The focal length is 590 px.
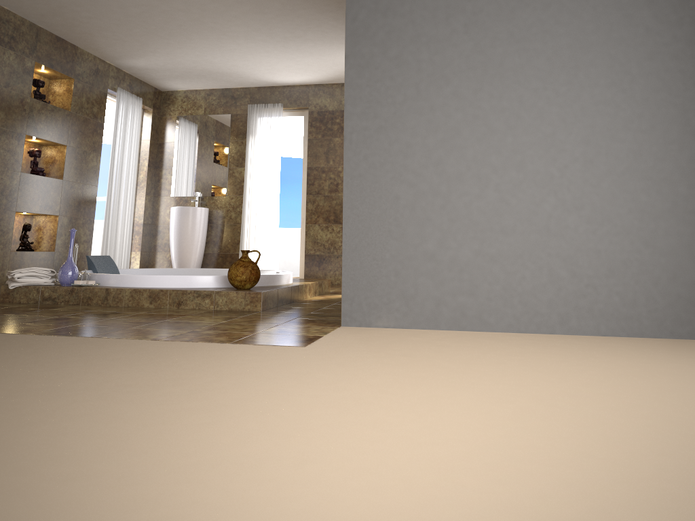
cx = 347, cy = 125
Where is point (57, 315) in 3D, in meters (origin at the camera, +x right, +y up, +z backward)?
(-1.71, -1.12, -3.46)

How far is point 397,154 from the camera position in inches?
129

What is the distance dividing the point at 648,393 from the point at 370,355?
97 cm

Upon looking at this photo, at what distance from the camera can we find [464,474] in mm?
1060

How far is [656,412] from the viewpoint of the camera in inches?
58.8

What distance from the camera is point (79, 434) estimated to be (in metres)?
1.26

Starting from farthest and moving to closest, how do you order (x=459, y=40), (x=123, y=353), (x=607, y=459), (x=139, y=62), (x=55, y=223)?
(x=139, y=62) → (x=55, y=223) → (x=459, y=40) → (x=123, y=353) → (x=607, y=459)

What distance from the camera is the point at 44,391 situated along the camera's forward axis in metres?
1.64

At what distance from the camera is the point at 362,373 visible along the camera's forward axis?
1932 mm

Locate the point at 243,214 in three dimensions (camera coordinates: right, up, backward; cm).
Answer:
(-130, -111, -733)

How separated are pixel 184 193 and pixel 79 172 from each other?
1595 millimetres

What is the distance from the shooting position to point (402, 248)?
3160mm

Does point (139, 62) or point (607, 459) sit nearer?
point (607, 459)

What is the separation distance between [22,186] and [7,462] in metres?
4.93

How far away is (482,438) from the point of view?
1.27 meters

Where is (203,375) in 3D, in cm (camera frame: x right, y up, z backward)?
(-46, -80, -187)

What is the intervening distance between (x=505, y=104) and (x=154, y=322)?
2.26 meters

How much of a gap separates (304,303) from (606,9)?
9.62 ft

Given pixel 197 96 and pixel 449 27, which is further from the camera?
pixel 197 96

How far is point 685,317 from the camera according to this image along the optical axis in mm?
2828

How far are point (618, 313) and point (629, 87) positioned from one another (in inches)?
45.6

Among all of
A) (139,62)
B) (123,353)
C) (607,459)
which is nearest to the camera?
(607,459)
